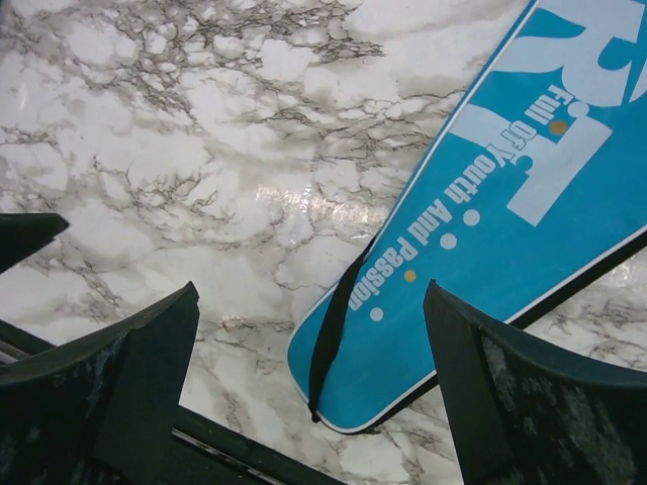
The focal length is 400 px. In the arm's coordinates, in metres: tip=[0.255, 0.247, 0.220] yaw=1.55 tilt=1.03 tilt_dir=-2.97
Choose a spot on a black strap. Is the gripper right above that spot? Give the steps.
Black strap: at (329, 338)
Going straight down, the gripper lands at: (384, 296)
Offset right in the picture ≈ -0.045 m
Offset up in the picture ≈ -0.033 m
Picture right, in the arm's axes = (cos(yaw), sin(yaw)) = (cos(1.55), sin(1.55)) = (0.021, 1.000)
Picture up, in the arm's axes = (-sin(yaw), cos(yaw)) = (-1.000, 0.021)
Move = offset right × picture right + offset up × picture up = -0.045 × (0.021, 1.000) + (-0.033) × (-1.000, 0.021) = (0.032, -0.046) m
Goal = tip + move = (0.255, 0.247) + (0.032, -0.046) = (0.287, 0.201) m
Distance to move = √(0.032² + (-0.046)²) = 0.056 m
Lined up (within 0.02 m)? 0.056 ≥ 0.02, so no
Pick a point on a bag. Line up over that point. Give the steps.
Bag: at (522, 204)
Going straight down, the gripper lands at: (384, 296)
Offset right in the picture ≈ 0.102 m
Offset up in the picture ≈ 0.065 m
Picture right, in the arm's axes = (cos(yaw), sin(yaw)) = (cos(1.55), sin(1.55)) = (0.021, 1.000)
Picture up, in the arm's axes = (-sin(yaw), cos(yaw)) = (-1.000, 0.021)
Move = offset right × picture right + offset up × picture up = 0.102 × (0.021, 1.000) + 0.065 × (-1.000, 0.021) = (-0.063, 0.103) m
Goal = tip + move = (0.255, 0.247) + (-0.063, 0.103) = (0.192, 0.350) m
Distance to move = √((-0.063)² + 0.103²) = 0.121 m
Lined up already (within 0.02 m)? 0.121 ≥ 0.02, so no
